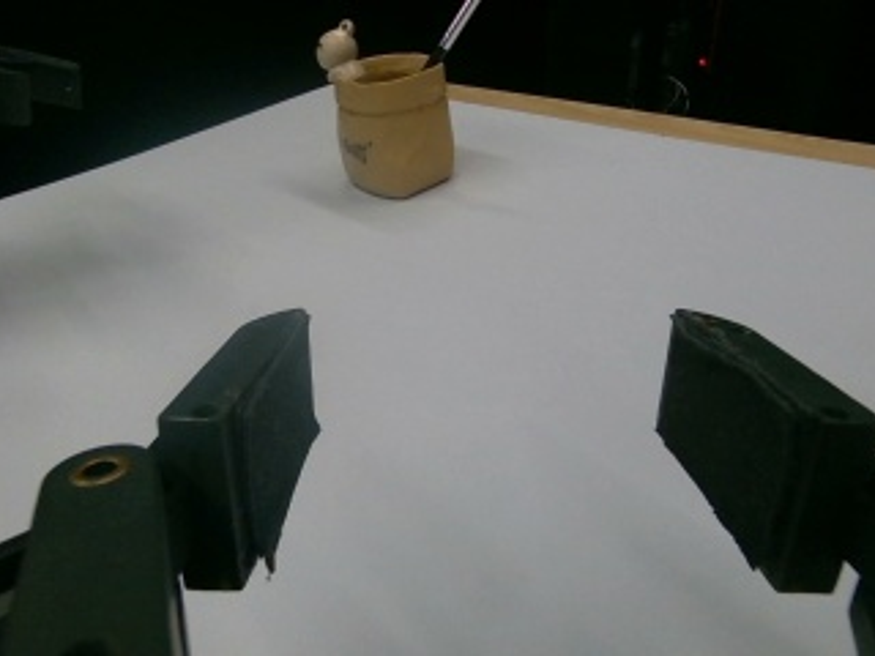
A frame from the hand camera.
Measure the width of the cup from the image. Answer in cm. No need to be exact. roughly 7 cm
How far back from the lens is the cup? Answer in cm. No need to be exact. It's about 37 cm away.
